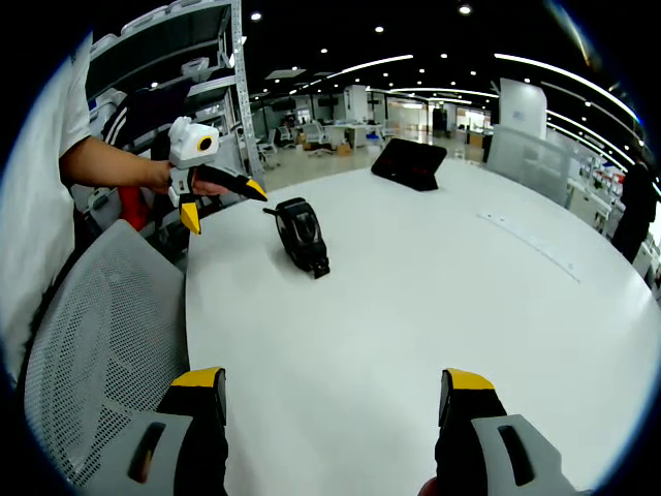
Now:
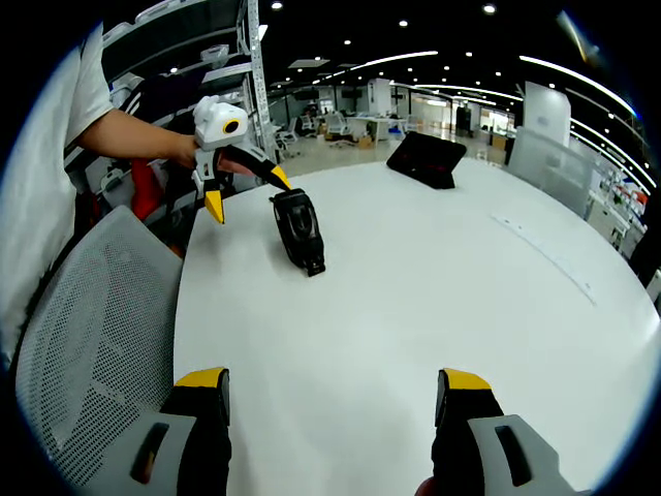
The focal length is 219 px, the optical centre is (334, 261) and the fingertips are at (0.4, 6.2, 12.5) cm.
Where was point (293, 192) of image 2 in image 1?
[295, 201]
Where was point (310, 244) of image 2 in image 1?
[314, 248]
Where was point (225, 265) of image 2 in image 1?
[230, 273]
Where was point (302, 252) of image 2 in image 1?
[307, 256]
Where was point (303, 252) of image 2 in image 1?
[308, 256]
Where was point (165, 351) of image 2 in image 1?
[175, 365]
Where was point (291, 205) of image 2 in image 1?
[295, 212]
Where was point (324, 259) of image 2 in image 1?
[328, 262]
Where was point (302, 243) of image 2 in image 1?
[306, 247]
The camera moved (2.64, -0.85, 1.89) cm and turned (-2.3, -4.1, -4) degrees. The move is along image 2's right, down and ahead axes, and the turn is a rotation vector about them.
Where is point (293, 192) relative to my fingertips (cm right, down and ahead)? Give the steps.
In image 1: (295, 201)
Lens distortion: small
Corrected for the turn = (295, 201) rotated by (2.3, 4.1, 4) degrees = (315, 190)
Shift in x = 315 − 293 = 22 px
Pixels from centre = 315 − 334 = -19 px
Depth = (focal length × move right − pixels from centre × move ahead) ÷ shift = (219 × 2.64 − (-19) × 1.89) ÷ 22 = (578.16 − (-35.91)) ÷ 22 = 614.07 ÷ 22 = 27.9 cm
Right of the camera ≈ -5.4 cm
Down from the camera ≈ -9.3 cm
Offset = (right, down, depth) − fingertips = (-5.4, -9.3, 27.9) − (0.4, 6.2, 12.5) = (-5.8, -15.5, 15.4) cm
Is that point where the fingertips would close? no
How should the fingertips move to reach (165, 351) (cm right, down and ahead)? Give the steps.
In image 1: (175, 365)
Lens distortion: too large to triangulate
Depth ≈ 20.3 cm
Right of the camera ≈ -21.8 cm
Down from the camera ≈ 11.6 cm
Offset = (right, down, depth) − fingertips = (-21.8, 11.6, 20.3) − (0.4, 6.2, 12.5) = (-22.2, 5.4, 7.8) cm
Is that point where the fingertips would close? no
